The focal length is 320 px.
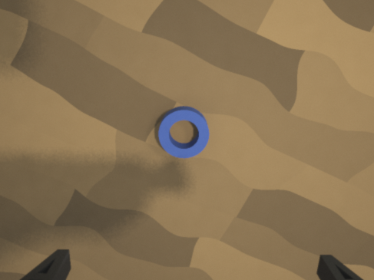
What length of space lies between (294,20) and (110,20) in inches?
7.22

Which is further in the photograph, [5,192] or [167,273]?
[167,273]

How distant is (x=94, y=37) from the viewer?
320 mm

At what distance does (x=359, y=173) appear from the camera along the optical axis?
371 mm

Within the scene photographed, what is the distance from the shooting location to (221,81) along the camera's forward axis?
336 mm

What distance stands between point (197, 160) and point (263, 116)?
0.295 ft

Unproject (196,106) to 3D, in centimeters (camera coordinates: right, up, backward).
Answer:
(1.0, 3.6, -34.4)

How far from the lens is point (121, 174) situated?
369mm

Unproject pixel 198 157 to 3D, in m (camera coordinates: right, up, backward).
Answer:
(0.013, -0.020, -0.363)

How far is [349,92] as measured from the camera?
34.1cm

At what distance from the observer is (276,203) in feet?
1.257

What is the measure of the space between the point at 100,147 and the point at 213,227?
16.8 centimetres

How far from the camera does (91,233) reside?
39.4 centimetres

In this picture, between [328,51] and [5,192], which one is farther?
[5,192]

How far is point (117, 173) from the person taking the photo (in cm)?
36.8

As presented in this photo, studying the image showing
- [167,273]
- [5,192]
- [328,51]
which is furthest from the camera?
[167,273]

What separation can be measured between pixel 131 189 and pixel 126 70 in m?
0.139

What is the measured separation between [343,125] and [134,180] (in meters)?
0.245

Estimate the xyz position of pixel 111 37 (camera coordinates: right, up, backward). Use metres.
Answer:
(-0.076, 0.104, -0.321)

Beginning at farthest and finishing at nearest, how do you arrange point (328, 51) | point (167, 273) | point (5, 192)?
point (167, 273) → point (5, 192) → point (328, 51)

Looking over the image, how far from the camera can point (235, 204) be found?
38.3 centimetres

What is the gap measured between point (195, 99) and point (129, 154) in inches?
3.85
